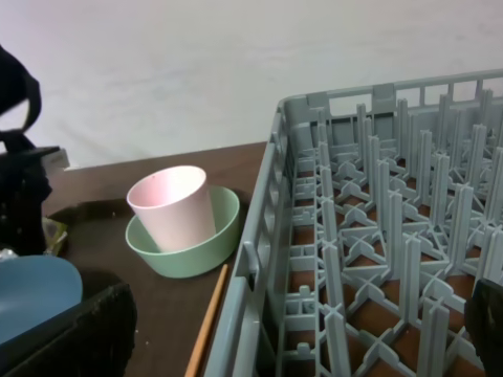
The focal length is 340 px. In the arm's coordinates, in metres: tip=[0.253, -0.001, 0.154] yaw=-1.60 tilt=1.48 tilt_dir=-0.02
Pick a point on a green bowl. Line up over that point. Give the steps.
Green bowl: pixel (183, 263)
Spot straight below the gripper: below the image
Error right in the image ≈ -0.127 m
Error up in the image ≈ 0.173 m
Image right, in the arm's axes = (cos(yaw), sin(yaw)) = (cos(-1.60), sin(-1.60)) = (-0.029, -1.000)
Image up, in the arm's axes = (-sin(yaw), cos(yaw)) = (1.000, -0.029)
Move = error right × image right + error up × image up = -0.127 × (-0.029, -1.000) + 0.173 × (1.000, -0.029) = (0.177, 0.122) m
Goal = tip + move = (0.253, -0.001) + (0.177, 0.122) = (0.430, 0.121) m
Distance to move = √(0.177² + 0.122²) = 0.215 m
Lined up to begin with (within 0.02 m)? 0.215 ≥ 0.02, so no
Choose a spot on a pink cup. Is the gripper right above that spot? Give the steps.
Pink cup: pixel (176, 208)
Spot straight below the gripper: below the image
Error right in the image ≈ -0.120 m
Error up in the image ≈ 0.187 m
Image right, in the arm's axes = (cos(yaw), sin(yaw)) = (cos(-1.60), sin(-1.60)) = (-0.029, -1.000)
Image up, in the arm's axes = (-sin(yaw), cos(yaw)) = (1.000, -0.029)
Move = error right × image right + error up × image up = -0.120 × (-0.029, -1.000) + 0.187 × (1.000, -0.029) = (0.190, 0.115) m
Goal = tip + move = (0.253, -0.001) + (0.190, 0.115) = (0.443, 0.114) m
Distance to move = √(0.190² + 0.115²) = 0.222 m
Lined up (within 0.02 m)? 0.222 ≥ 0.02, so no
